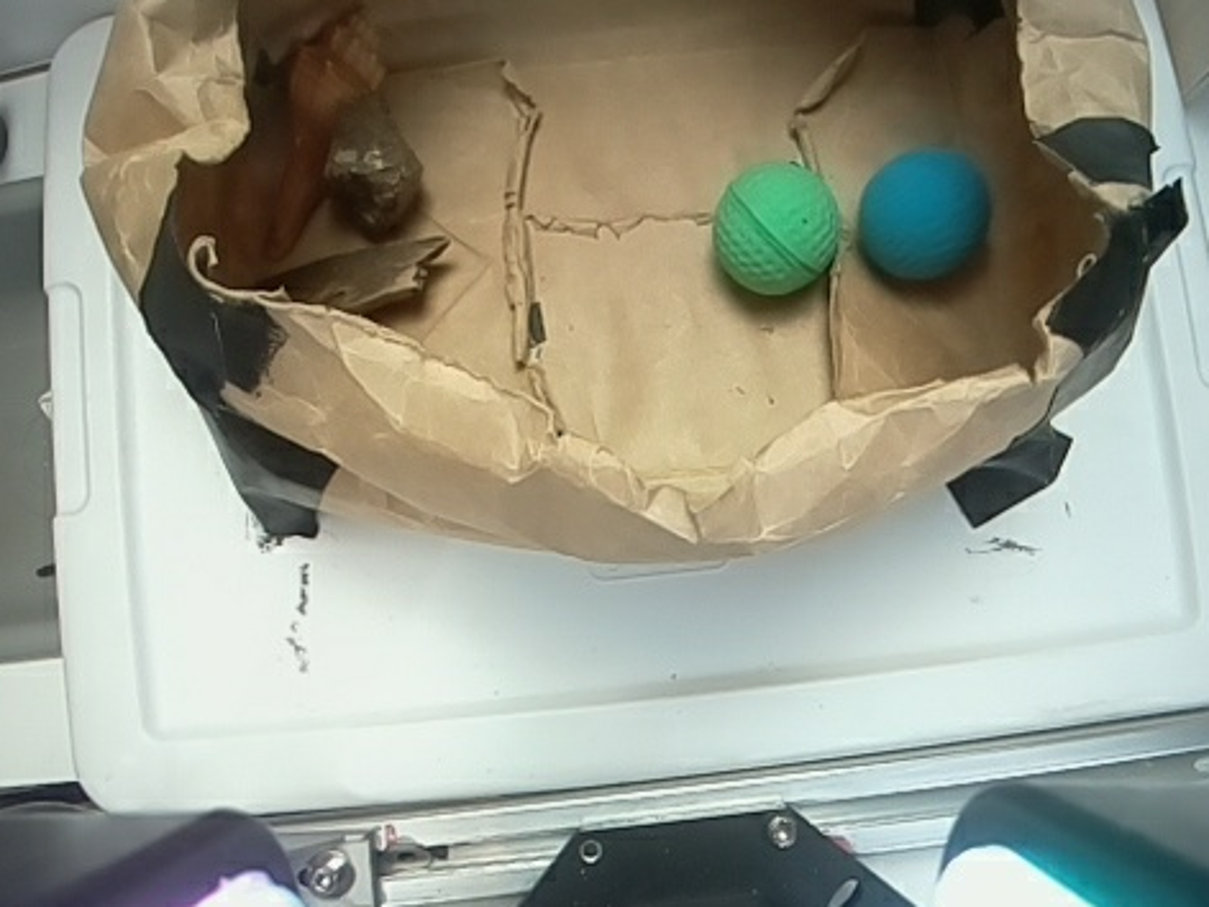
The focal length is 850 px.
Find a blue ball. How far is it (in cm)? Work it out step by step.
Location: (925, 206)
Edges: (859, 216), (989, 216)
Apparent size = 989 - 859 = 130 px
Physical size ≈ 3.9 cm
Depth = focal length · physical size / apparent size = 850 · 3.9 / 130 = 25.5 cm
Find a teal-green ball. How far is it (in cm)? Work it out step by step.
Location: (777, 226)
Edges: (777, 165), (777, 293)
Apparent size = 293 - 165 = 128 px
Physical size ≈ 3.9 cm
Depth = focal length · physical size / apparent size = 850 · 3.9 / 128 = 25.9 cm
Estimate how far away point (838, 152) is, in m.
0.290
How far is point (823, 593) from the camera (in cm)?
28.1
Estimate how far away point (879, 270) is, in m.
0.282
